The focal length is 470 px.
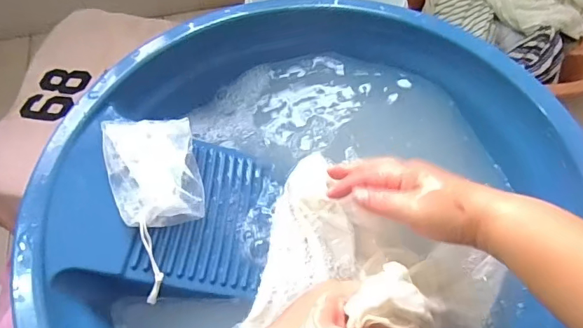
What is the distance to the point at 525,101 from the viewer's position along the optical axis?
1.479ft

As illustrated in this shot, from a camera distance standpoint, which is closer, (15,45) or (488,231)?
(488,231)

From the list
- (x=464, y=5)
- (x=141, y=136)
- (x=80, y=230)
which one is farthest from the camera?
(x=464, y=5)

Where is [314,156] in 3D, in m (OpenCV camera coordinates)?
(0.023, -0.008, 0.483)

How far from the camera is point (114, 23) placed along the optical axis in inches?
31.83

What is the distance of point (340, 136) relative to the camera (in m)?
0.495

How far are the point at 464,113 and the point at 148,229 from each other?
346mm

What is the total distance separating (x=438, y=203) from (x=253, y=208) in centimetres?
19.1

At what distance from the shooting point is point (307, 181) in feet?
1.552

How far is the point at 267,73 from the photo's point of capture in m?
0.551

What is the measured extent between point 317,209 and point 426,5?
0.703 meters

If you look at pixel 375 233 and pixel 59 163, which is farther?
pixel 375 233

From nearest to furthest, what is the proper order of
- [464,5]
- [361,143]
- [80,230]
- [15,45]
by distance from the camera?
[80,230], [361,143], [464,5], [15,45]

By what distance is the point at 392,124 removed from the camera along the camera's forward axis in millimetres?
509

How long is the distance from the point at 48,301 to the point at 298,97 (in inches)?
12.34

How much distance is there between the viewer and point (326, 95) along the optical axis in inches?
20.71

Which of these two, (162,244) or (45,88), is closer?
(162,244)

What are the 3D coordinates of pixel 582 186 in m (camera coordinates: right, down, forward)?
(0.253, 0.020, 0.408)

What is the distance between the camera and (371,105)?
0.515m

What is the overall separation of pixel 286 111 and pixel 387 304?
0.890 ft

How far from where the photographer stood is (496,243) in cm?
32.2

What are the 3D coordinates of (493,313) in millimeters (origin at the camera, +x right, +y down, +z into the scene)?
(181, 134, 421)

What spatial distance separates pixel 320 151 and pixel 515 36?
0.623m
